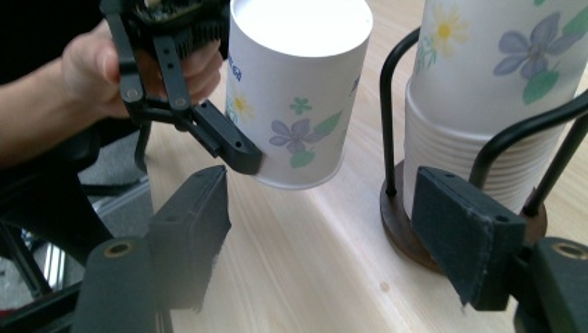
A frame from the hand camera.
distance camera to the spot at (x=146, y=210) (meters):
1.20
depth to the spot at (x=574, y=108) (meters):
0.11
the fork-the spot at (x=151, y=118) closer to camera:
Not in view
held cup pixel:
(x=296, y=97)
